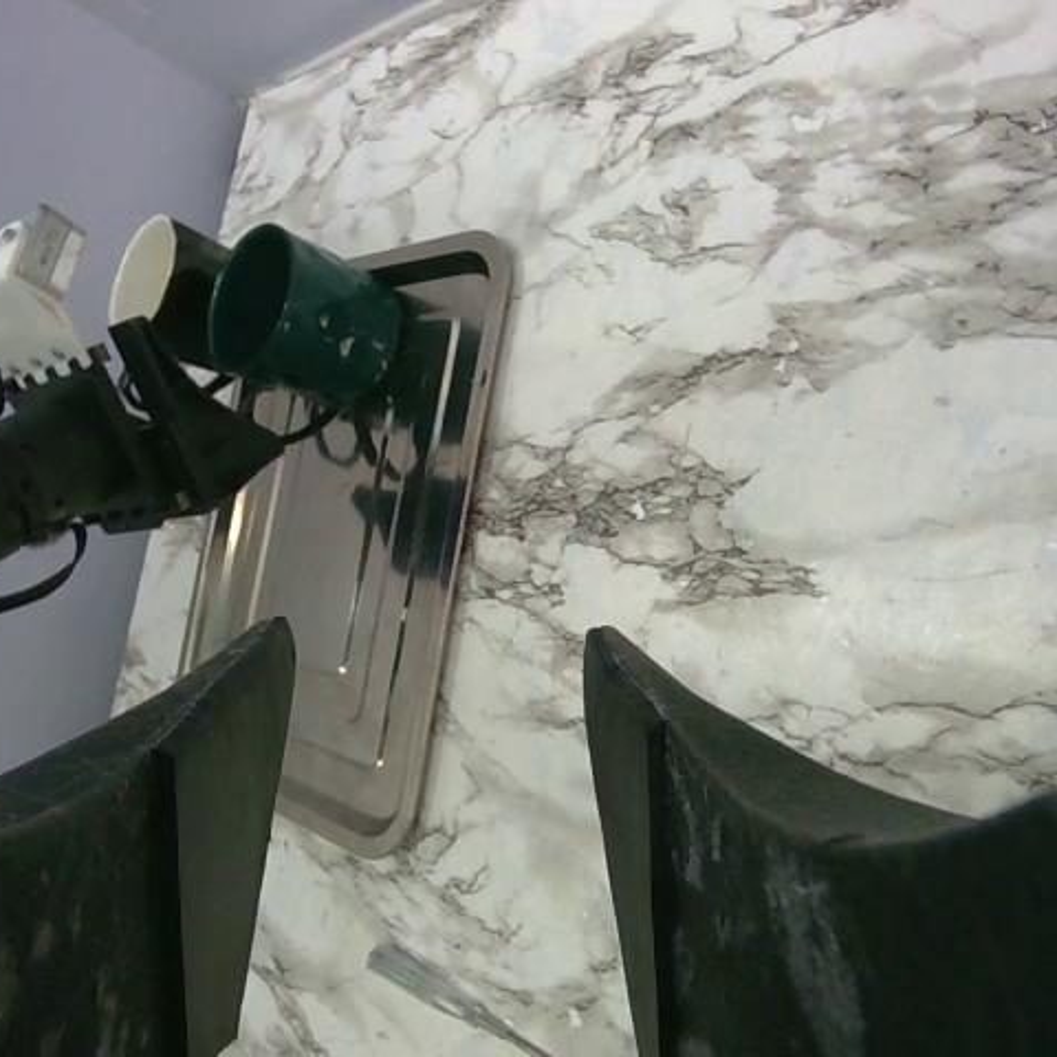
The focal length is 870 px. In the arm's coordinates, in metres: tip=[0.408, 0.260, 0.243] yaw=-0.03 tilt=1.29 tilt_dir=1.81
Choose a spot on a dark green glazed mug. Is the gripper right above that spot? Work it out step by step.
Dark green glazed mug: at (307, 324)
Going straight down, the gripper lands at: (883, 726)
Offset right in the image ≈ -0.245 m
Offset up in the image ≈ 0.233 m
Image right, in the arm's axes = (cos(yaw), sin(yaw)) = (cos(-0.03), sin(-0.03)) = (1.000, -0.030)
Image up, in the arm's axes = (-sin(yaw), cos(yaw)) = (0.030, 1.000)
Move = offset right × image right + offset up × image up = -0.245 × (1.000, -0.030) + 0.233 × (0.030, 1.000) = (-0.238, 0.240) m
New position = tip + move = (0.408, 0.260) + (-0.238, 0.240) = (0.170, 0.500) m
Distance to move = √((-0.238)² + 0.240²) = 0.338 m
Lined up (within 0.02 m)? 0.338 ≥ 0.02, so no
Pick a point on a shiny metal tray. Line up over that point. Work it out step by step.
Shiny metal tray: at (340, 540)
Going straight down, the gripper lands at: (883, 726)
Offset right in the image ≈ -0.300 m
Offset up in the image ≈ 0.136 m
Image right, in the arm's axes = (cos(yaw), sin(yaw)) = (cos(-0.03), sin(-0.03)) = (1.000, -0.030)
Image up, in the arm's axes = (-sin(yaw), cos(yaw)) = (0.030, 1.000)
Move = offset right × image right + offset up × image up = -0.300 × (1.000, -0.030) + 0.136 × (0.030, 1.000) = (-0.296, 0.145) m
New position = tip + move = (0.408, 0.260) + (-0.296, 0.145) = (0.112, 0.405) m
Distance to move = √((-0.296)² + 0.145²) = 0.330 m
Already lined up (within 0.02 m)? 0.330 ≥ 0.02, so no
